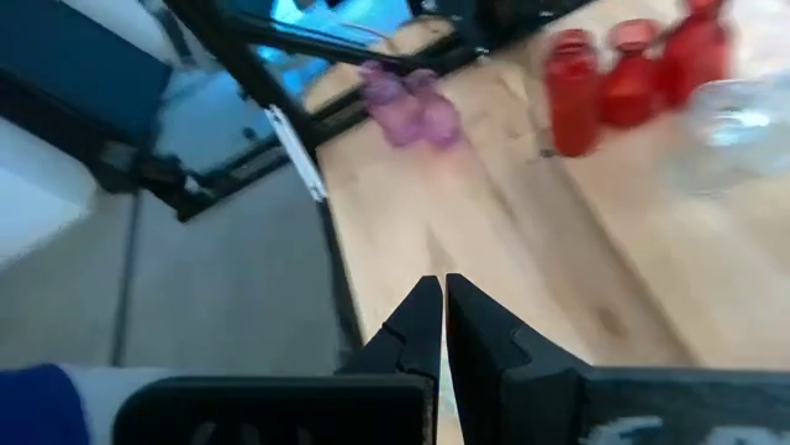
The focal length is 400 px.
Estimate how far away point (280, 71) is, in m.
0.585
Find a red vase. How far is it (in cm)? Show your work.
Pixel: (630, 88)
Opposite edges: (609, 73), (657, 73)
Span in the image = 657 - 609 = 48 px
True span: about 4.6 cm
Depth = focal length * true span / span in the image = 400 * 4.6 / 48 = 38.3 cm
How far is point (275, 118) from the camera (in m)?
0.601
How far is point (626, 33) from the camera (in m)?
0.365
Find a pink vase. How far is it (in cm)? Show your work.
Pixel: (390, 104)
Opposite edges: (364, 63), (415, 140)
Span in the image = sqrt((415 - 364)^2 + (140 - 63)^2) = 92 px
True span: about 12.6 cm
Depth = focal length * true span / span in the image = 400 * 12.6 / 92 = 54.8 cm
